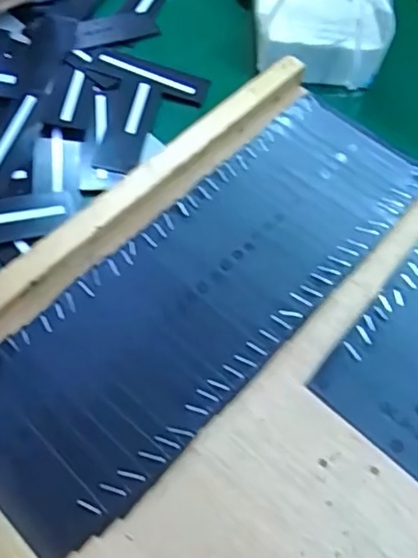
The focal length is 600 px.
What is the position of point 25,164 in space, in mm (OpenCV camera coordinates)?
(-122, -76, 388)

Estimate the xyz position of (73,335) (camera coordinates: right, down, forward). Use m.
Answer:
(-0.063, 0.026, 0.278)

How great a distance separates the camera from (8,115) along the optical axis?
398 mm

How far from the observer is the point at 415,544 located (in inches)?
10.20

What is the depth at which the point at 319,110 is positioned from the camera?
0.37m

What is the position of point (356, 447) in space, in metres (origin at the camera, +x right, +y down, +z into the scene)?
(0.064, 0.073, 0.275)

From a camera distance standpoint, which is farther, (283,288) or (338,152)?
(338,152)

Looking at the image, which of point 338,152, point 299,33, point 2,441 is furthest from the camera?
point 299,33

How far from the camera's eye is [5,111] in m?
0.40

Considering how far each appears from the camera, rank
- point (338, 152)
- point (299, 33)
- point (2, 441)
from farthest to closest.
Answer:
1. point (299, 33)
2. point (338, 152)
3. point (2, 441)

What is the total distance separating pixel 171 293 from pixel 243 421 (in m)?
0.07

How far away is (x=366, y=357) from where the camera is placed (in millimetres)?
289

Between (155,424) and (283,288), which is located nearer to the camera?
(155,424)

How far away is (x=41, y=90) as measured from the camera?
41.6 cm

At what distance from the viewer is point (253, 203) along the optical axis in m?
0.33

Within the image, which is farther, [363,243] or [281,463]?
[363,243]

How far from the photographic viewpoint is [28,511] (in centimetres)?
24.4

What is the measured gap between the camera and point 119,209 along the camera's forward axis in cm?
30.3

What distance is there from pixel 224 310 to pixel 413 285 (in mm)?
98

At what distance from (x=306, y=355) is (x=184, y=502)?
87 millimetres

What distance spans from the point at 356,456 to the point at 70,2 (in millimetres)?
413

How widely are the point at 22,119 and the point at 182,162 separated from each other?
0.484 feet

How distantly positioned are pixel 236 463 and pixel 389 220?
15.5 centimetres
